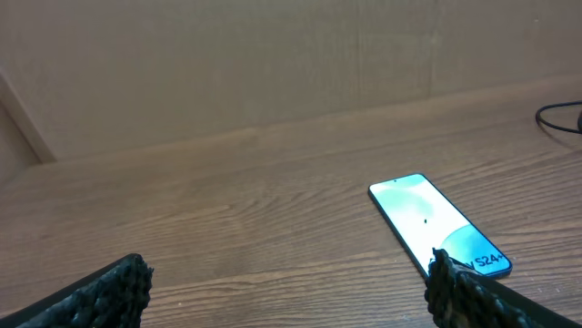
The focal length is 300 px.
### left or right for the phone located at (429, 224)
The answer is right.

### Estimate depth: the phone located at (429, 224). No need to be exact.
It's 31 cm away.

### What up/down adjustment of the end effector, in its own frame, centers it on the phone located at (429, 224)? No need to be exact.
Shift 12 cm down.

